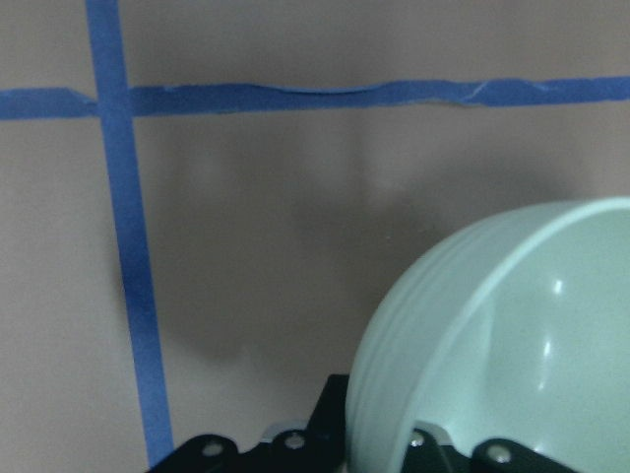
Relative to the camera, the point at (493, 298) sits at a depth of one hundred sixty-eight millimetres.
The straight-line distance between the point at (493, 298) and the point at (85, 276) is one hundred forty-seven millimetres.
From the lens, the point at (336, 294) is about one hundred eighty-one millimetres away.
The camera is separated from the point at (85, 276) by one hundred sixty-two millimetres.
From the point at (345, 299) to the point at (48, 265) it is one hundred eight millimetres.
Measured from the camera, the farther of the point at (345, 299) and the point at (478, 281) is the point at (345, 299).
The distance from the camera to the point at (48, 265) comes out to one hundred fifty-nine millimetres.
